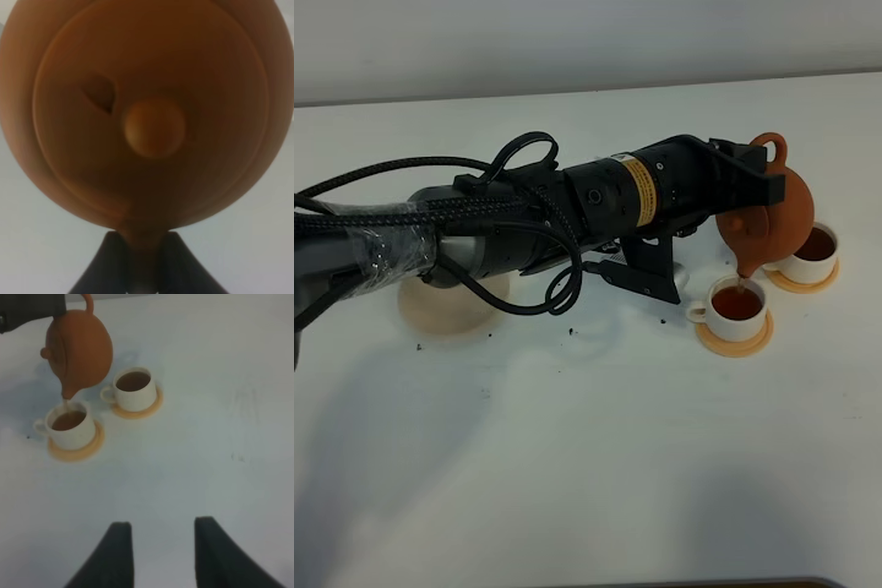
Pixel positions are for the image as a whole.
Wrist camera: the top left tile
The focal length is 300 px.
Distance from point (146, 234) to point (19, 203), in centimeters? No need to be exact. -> About 35 centimeters, straight-line.
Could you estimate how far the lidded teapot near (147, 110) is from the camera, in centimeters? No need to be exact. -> It's about 8 centimeters away.
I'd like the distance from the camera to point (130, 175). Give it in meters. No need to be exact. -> Estimated at 0.09 meters.
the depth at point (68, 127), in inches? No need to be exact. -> It's about 3 inches away.
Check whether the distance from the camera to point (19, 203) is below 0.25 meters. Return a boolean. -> false
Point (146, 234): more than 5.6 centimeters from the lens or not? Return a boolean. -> true
